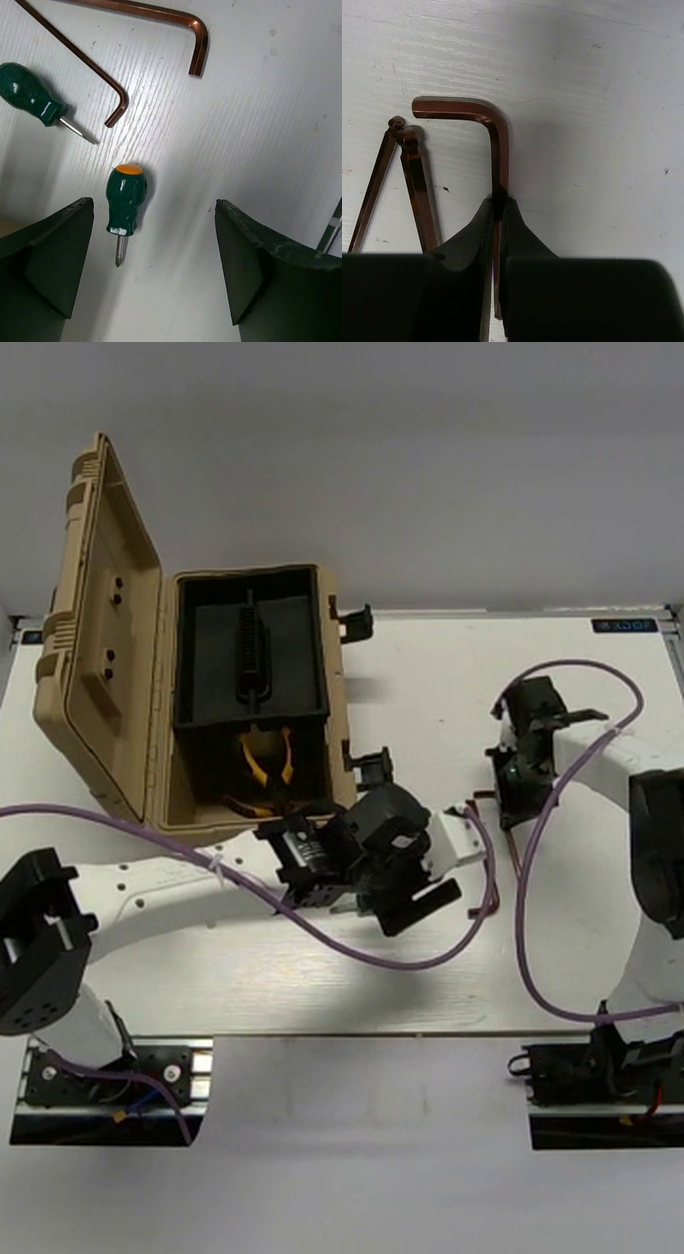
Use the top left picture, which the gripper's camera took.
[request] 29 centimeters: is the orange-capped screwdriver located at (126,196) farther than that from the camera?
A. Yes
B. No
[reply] B. No
